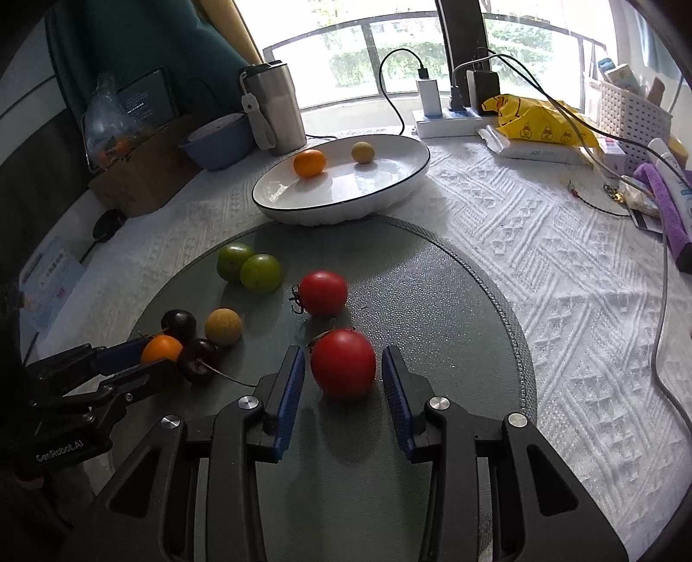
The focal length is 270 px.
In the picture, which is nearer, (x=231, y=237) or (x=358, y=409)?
(x=358, y=409)

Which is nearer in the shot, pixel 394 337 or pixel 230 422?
pixel 230 422

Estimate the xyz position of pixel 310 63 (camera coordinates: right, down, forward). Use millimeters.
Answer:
(-224, -1565, 1414)

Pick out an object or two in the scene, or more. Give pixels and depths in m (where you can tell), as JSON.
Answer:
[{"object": "blue bowl", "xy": [216, 141], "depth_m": 0.374}, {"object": "round grey glass mat", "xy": [433, 277]}, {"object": "tan fruit", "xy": [362, 152], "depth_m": 0.270}, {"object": "cardboard box", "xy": [139, 177], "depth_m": 0.342}, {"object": "red tomato", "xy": [343, 362], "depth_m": 0.108}, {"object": "yellow bag", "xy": [541, 121], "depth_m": 0.187}]

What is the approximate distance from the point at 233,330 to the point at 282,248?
88mm

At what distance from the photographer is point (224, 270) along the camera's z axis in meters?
0.187

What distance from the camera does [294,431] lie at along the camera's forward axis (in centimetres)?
11.5

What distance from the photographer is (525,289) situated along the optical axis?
134 mm

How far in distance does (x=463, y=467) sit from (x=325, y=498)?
0.075 meters

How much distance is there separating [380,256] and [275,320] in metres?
0.082

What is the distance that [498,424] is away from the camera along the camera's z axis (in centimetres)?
6.5

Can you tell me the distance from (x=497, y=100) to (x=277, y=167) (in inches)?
11.30

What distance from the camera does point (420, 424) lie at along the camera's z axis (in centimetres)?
7.0

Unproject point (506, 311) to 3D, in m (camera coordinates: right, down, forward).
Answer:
(0.091, 0.016, 0.126)

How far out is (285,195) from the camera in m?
0.267

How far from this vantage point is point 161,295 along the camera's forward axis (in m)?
0.222

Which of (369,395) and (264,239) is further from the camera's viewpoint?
(264,239)

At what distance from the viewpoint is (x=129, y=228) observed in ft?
1.324
